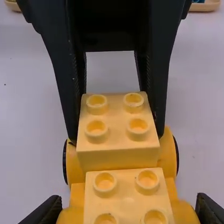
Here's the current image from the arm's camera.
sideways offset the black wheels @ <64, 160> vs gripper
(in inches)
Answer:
left 1.3 in
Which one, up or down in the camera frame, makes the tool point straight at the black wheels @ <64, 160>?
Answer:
up
